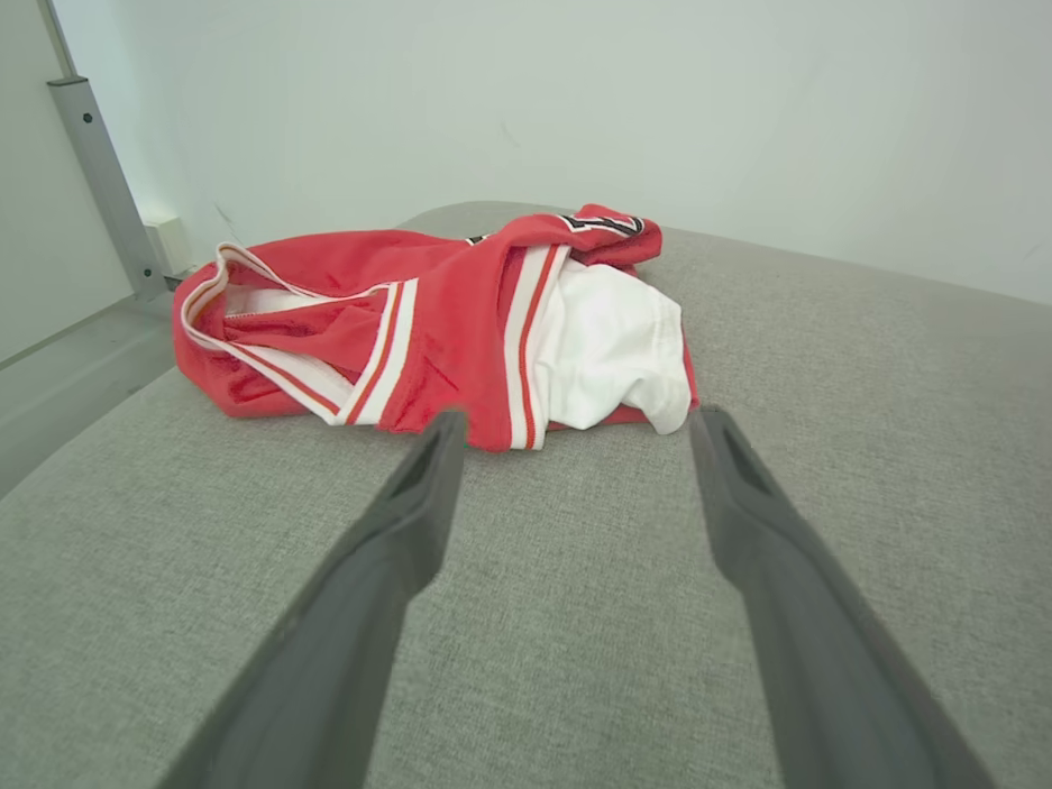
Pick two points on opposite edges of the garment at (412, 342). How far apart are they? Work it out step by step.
True size ~ 24.7 cm
Edges: (180, 367), (679, 314)
Size in the image = sqrt((679 - 180)**2 + (367 - 314)**2) = 502 px
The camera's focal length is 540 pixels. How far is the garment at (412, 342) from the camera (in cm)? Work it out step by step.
Depth = focal length * true size / size in the image = 540 * 24.7 / 502 = 26.6 cm
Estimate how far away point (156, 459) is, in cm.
23.8
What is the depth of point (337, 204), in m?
0.741
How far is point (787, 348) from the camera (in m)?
0.299
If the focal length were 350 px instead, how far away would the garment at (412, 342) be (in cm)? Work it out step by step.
Depth = focal length * true size / size in the image = 350 * 24.7 / 502 = 17.2 cm
